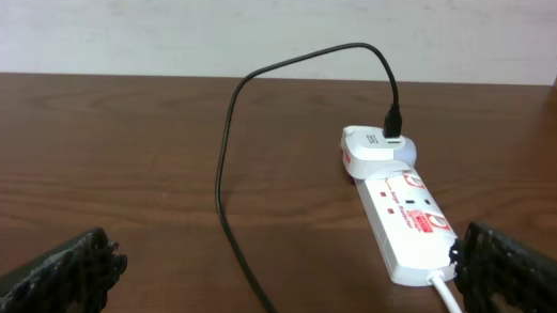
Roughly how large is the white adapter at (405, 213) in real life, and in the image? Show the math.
True size ≈ 15.0 cm
Edge pixels: (371, 128), (431, 277)
Size in pixels = √((431 − 371)² + (277 − 128)²) = 161 px
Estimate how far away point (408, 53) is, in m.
0.610
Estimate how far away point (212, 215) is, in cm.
32.9
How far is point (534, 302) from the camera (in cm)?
6.7
